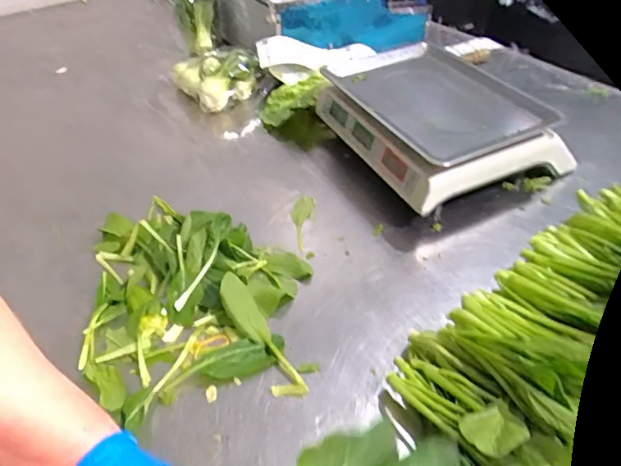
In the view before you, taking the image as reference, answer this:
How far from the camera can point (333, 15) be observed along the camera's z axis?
100.8 cm

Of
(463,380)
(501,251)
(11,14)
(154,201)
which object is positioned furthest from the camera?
(11,14)

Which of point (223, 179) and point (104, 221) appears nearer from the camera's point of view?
point (104, 221)

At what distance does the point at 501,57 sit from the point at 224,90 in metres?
0.639

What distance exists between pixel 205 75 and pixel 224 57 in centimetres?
6.1

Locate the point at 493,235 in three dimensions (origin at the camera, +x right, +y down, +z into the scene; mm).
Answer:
(268, 3, 696)

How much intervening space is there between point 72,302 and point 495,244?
1.928 feet

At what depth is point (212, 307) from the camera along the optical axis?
0.581 metres

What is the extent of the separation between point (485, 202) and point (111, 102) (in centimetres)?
84.3

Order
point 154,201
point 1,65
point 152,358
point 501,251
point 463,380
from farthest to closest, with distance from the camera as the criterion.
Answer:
point 1,65 > point 154,201 > point 501,251 > point 152,358 > point 463,380

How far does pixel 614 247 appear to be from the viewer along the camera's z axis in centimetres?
57.8

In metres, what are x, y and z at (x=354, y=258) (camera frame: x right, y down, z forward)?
(0.061, 0.036, 0.659)

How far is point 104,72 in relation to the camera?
1.160 m

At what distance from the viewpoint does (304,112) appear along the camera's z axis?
872mm

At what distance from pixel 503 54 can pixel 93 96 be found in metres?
0.959

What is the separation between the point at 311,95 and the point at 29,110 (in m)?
0.659

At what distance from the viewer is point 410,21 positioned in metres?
1.169

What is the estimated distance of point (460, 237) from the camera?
68.7 centimetres

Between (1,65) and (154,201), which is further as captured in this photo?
(1,65)

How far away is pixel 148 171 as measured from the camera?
88.6cm

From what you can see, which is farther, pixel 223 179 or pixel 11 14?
pixel 11 14

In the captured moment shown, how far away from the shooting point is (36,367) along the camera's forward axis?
305 mm

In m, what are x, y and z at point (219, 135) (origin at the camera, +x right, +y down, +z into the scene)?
(-0.175, -0.186, 0.912)
